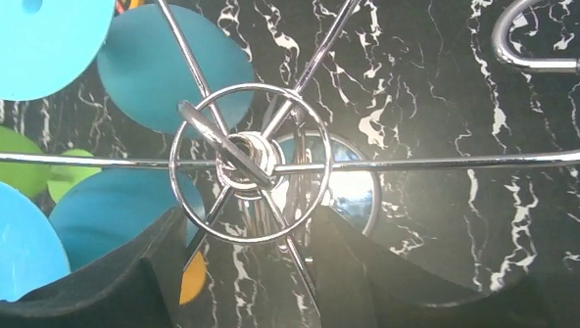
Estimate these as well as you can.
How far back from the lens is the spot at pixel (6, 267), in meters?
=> 0.135 meters from the camera.
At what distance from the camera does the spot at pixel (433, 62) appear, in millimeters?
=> Looks like 464 millimeters.
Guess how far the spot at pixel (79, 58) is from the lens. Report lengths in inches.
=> About 5.5 inches from the camera.
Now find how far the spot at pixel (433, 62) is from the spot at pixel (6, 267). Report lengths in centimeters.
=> About 43.6 centimeters.
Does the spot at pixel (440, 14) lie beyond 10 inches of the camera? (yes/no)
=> Yes
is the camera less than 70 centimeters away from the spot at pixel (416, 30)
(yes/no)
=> Yes
